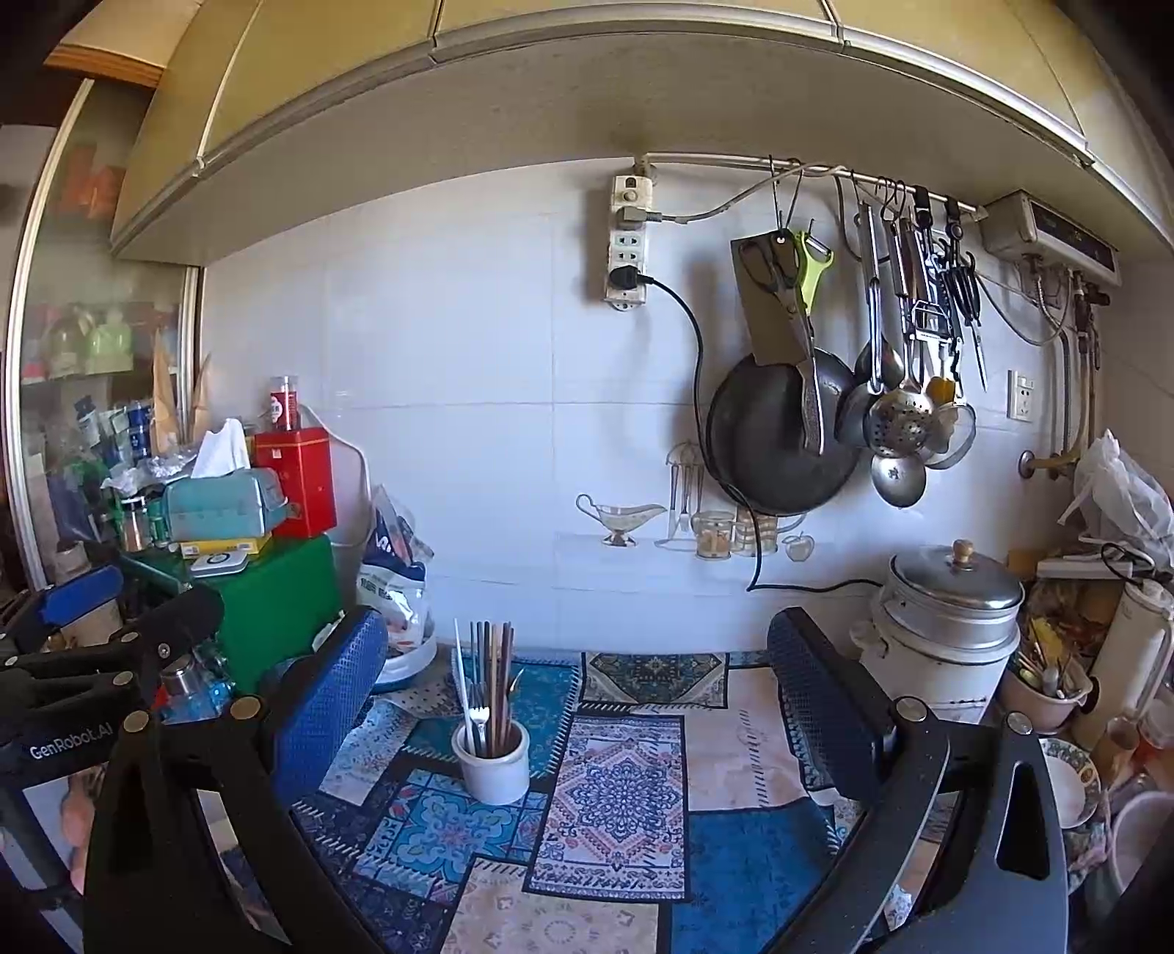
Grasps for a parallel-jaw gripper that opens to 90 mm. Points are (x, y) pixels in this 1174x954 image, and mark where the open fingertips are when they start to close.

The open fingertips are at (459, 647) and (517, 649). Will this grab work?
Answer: No

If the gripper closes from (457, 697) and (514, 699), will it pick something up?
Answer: Yes

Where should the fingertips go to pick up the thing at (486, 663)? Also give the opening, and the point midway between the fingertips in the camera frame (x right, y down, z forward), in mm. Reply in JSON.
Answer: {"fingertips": [[454, 707], [517, 710]], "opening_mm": 79, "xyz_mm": [-110, 277, 506]}

